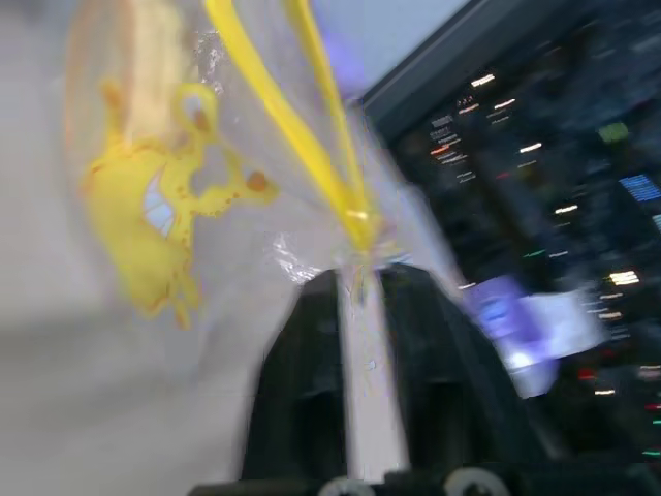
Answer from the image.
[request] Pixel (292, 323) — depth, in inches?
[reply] 3.1 in
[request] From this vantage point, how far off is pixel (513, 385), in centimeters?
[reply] 6.2 cm
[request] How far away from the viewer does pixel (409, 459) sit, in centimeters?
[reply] 6.2 cm
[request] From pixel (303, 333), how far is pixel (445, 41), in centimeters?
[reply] 79.9 cm
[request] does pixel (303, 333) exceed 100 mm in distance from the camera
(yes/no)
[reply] No
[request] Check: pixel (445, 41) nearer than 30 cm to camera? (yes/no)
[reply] No
